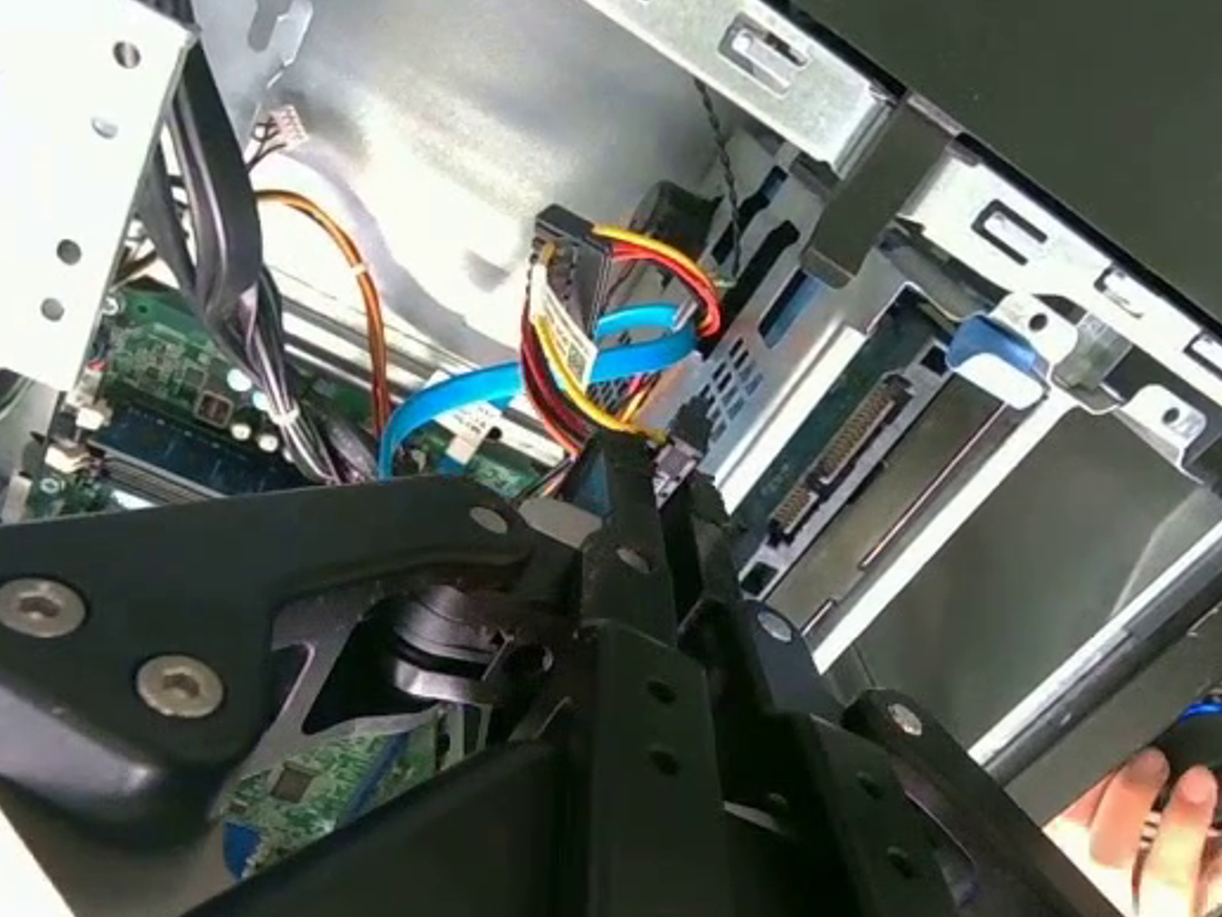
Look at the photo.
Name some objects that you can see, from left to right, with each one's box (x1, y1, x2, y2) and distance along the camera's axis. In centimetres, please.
green circuit board: [26, 289, 540, 517], 30.4 cm
green circuit board: [225, 716, 445, 877], 41.7 cm
blue flat cable: [379, 303, 696, 479], 21.6 cm

